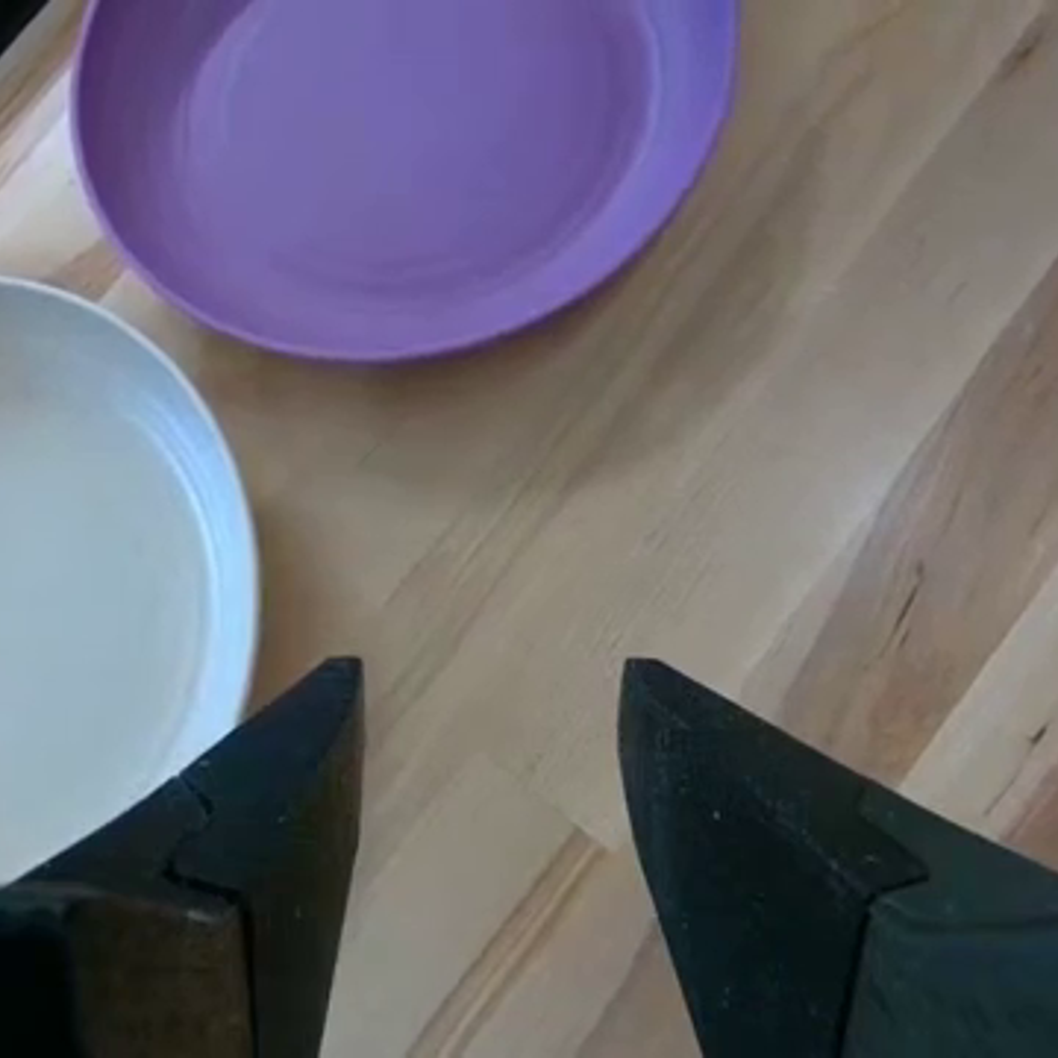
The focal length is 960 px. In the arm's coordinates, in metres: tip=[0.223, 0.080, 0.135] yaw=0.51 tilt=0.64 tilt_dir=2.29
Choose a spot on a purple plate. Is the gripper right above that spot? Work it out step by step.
Purple plate: pixel (383, 171)
Going straight down, the gripper lands at: (548, 761)
Gap right in the image ≈ -0.042 m
Gap up in the image ≈ 0.176 m
Image right, in the arm's axes = (cos(yaw), sin(yaw)) = (cos(0.51), sin(0.51)) = (0.873, 0.488)
Image up, in the arm's axes = (-sin(yaw), cos(yaw)) = (-0.488, 0.873)
Move = gap right × image right + gap up × image up = -0.042 × (0.873, 0.488) + 0.176 × (-0.488, 0.873) = (-0.123, 0.133) m
New position = tip + move = (0.223, 0.080) + (-0.123, 0.133) = (0.100, 0.213) m
Length of the move = √((-0.123)² + 0.133²) = 0.181 m
Lined up (within 0.02 m)? 0.181 ≥ 0.02, so no
